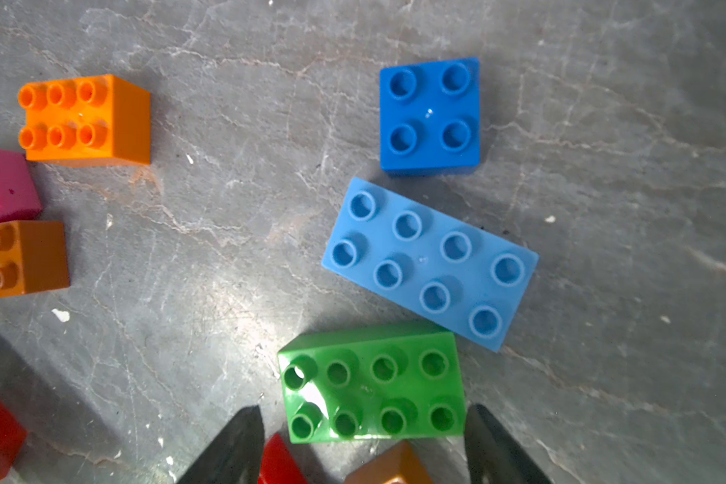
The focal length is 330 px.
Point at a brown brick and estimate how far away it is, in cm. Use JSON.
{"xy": [17, 257], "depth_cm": 14.9}
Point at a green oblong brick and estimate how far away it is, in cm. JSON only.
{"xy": [374, 385], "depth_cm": 11.1}
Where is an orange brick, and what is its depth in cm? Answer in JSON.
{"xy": [86, 120], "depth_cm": 13.8}
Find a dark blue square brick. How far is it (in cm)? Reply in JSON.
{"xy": [430, 114], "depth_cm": 10.6}
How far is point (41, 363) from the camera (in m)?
0.172
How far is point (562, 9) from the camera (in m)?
0.114
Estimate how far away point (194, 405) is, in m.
0.151
